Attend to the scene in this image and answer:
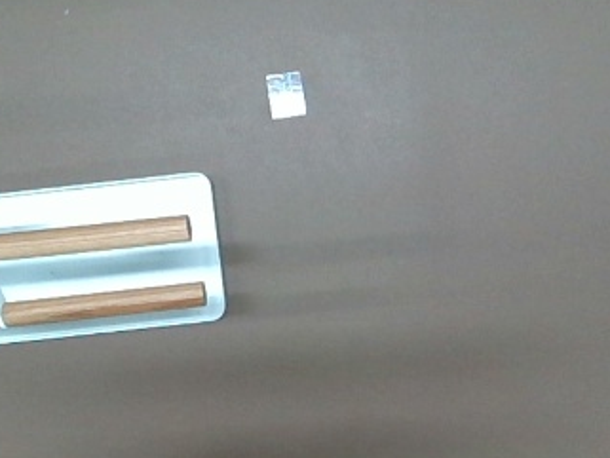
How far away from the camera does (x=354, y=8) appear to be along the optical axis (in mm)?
529

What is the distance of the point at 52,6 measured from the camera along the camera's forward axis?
0.526 metres

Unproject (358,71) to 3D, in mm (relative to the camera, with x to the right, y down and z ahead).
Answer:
(38, -110, 530)

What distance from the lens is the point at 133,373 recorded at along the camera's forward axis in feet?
1.749

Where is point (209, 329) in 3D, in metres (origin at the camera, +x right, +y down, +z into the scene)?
(-0.069, 0.074, 0.533)

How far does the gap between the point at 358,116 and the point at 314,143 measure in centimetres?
3.6

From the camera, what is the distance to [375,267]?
53.4cm

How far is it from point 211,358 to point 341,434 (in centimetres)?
11.1

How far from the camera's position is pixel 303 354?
53.5 centimetres

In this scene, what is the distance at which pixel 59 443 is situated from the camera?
0.533m

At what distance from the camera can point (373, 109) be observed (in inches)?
20.92

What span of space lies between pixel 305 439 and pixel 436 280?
0.500 ft

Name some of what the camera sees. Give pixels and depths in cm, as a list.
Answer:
- white scrap [284, 99]: 53.0 cm
- small white tray [116, 267]: 52.9 cm

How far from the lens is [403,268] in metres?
0.535

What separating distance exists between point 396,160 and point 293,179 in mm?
75
